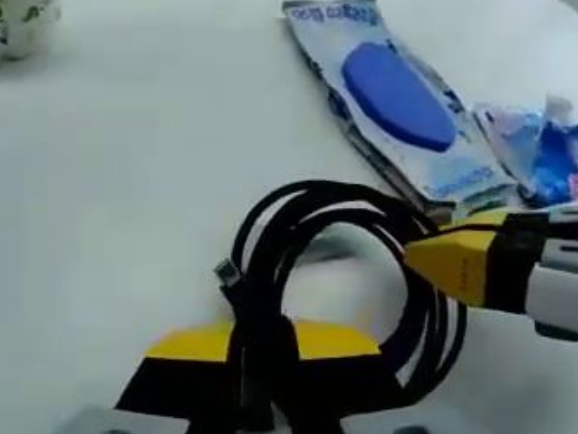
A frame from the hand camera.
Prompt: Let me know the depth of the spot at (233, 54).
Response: 23.9 cm

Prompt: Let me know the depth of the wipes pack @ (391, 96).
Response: 24.9 cm

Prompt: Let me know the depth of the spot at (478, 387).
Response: 17.1 cm

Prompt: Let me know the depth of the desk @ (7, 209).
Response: 14.2 cm

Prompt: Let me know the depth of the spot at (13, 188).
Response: 14.8 cm

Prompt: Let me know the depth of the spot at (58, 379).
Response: 11.9 cm

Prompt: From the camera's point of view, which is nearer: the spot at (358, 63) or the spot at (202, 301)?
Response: The spot at (202, 301)

